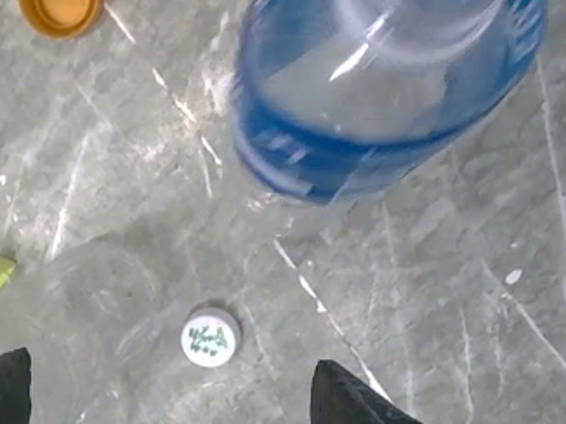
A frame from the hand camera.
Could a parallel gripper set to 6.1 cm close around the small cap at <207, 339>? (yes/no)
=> Yes.
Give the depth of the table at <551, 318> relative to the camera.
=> 32.6 cm.
